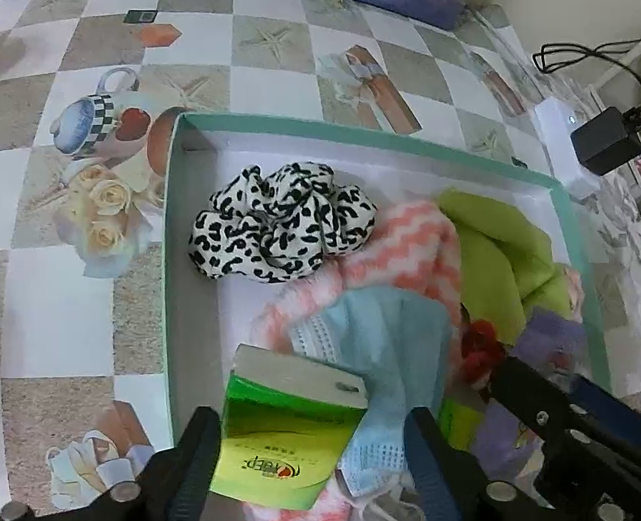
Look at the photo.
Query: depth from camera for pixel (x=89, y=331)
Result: 16.2 centimetres
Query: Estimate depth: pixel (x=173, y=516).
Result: 6.1 centimetres
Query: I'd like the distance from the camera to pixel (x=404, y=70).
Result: 30.7 centimetres
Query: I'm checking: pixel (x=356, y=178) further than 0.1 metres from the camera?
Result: yes
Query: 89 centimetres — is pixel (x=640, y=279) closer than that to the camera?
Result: yes
